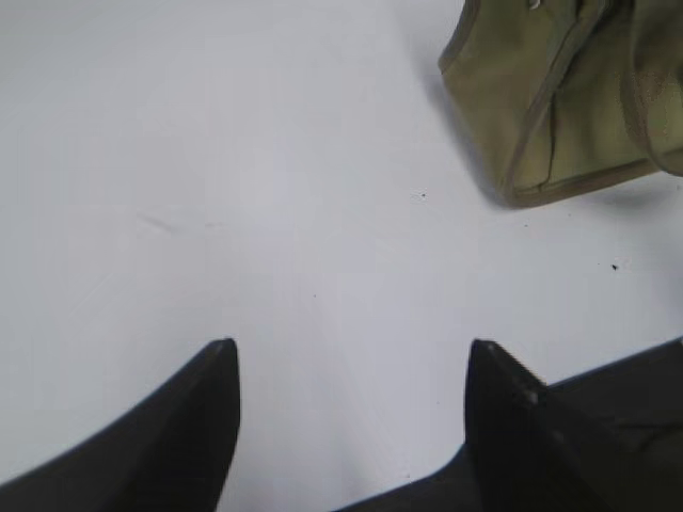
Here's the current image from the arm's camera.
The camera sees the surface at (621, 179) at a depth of 39.9 centimetres.
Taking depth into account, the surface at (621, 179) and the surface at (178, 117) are 35.7 centimetres apart.
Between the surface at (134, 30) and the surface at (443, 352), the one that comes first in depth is the surface at (443, 352).
